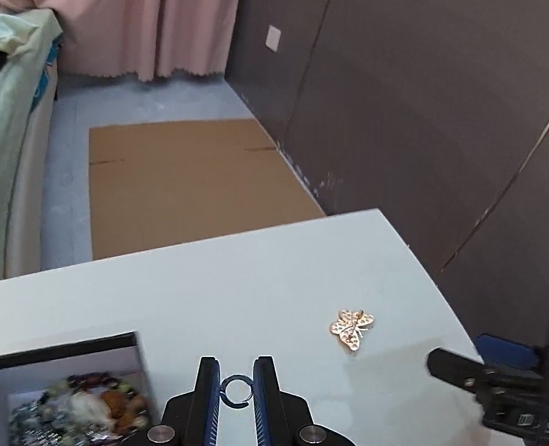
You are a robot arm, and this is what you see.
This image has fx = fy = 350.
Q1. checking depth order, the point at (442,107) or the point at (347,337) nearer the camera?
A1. The point at (347,337)

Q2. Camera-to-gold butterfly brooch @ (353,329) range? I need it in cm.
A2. 26.6 cm

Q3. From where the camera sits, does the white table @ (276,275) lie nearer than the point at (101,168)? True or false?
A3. True

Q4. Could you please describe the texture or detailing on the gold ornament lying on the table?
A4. The gold ornament has a delicate openwork design with cut-out details.

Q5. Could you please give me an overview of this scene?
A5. A black gripper is positioned over a white table, with a small gold ornament on the table and an open box of beads and trinkets at the lower left. Behind the table, a flat brown sheet lies on the floor near a dark wall, with pink curtains and part of a bed in the background.

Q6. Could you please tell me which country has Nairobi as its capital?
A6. Kenya

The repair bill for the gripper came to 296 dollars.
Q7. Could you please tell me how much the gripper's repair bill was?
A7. The repair bill was 296 dollars.

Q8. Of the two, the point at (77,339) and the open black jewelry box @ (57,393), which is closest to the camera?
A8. The open black jewelry box @ (57,393)

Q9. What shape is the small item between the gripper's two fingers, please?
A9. It is round, like a ring.

